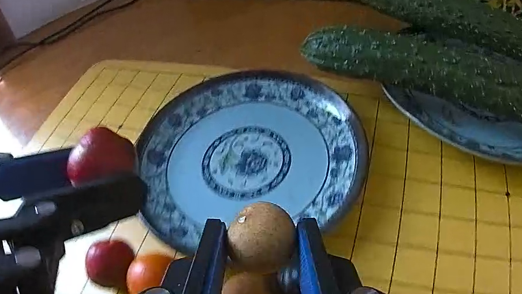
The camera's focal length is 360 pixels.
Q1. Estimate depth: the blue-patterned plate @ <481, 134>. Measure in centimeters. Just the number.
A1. 20.3

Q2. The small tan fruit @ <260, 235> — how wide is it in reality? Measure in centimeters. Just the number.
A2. 2.2

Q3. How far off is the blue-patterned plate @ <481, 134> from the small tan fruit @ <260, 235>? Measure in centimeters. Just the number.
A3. 17.7

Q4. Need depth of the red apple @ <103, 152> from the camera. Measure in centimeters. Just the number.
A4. 13.3

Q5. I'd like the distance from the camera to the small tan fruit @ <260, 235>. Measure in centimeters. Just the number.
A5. 10.8

